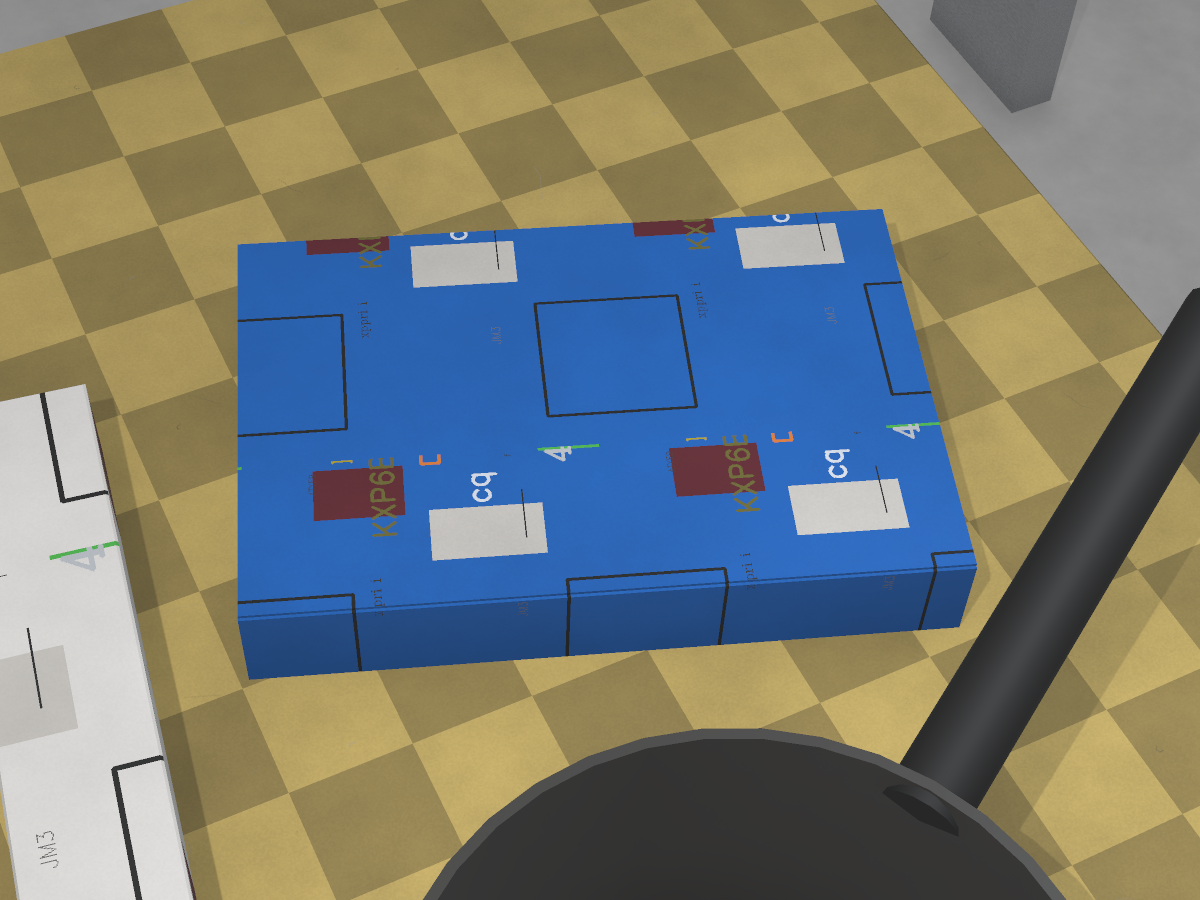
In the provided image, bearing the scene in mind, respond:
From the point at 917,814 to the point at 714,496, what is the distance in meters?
0.150

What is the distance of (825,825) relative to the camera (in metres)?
0.536

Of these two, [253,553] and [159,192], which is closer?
[253,553]

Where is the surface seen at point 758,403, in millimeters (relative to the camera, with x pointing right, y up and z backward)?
(50, 15, -658)

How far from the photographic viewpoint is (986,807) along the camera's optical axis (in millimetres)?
608

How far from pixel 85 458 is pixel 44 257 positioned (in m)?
0.129

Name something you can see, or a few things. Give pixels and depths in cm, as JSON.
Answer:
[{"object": "book", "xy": [585, 444], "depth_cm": 64.5}]

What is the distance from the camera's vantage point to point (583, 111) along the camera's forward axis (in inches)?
31.00

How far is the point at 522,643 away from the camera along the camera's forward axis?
0.628 metres

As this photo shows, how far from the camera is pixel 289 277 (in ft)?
2.247

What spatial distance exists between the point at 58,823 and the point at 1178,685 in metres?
0.334

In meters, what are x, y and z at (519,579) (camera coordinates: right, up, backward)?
(-0.024, -0.038, -0.613)

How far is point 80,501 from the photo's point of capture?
2.039 feet

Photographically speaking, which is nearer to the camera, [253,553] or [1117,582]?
[253,553]

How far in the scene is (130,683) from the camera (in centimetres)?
58.3

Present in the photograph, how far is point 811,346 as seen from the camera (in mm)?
673

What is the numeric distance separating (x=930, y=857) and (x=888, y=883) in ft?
0.081

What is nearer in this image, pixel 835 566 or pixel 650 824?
pixel 650 824
